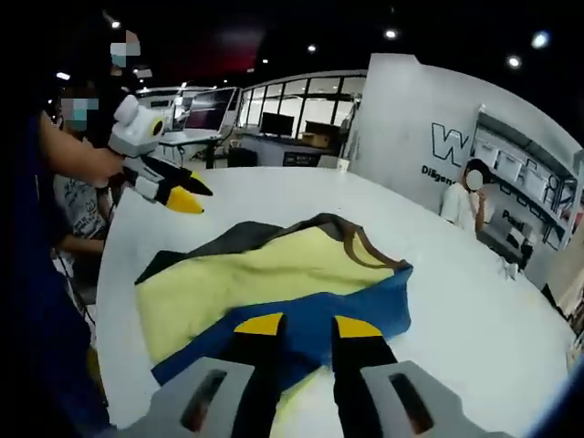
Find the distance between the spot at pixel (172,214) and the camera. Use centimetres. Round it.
The camera is 36 cm from the spot at pixel (172,214).
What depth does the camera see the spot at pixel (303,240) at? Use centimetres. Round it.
About 32 cm.
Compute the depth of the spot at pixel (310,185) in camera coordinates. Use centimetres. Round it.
The camera is 74 cm from the spot at pixel (310,185).
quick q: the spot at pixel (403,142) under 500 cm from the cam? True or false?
true
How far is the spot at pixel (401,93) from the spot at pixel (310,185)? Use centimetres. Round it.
I'd say 255 cm.
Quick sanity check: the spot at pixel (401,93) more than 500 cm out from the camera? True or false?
false
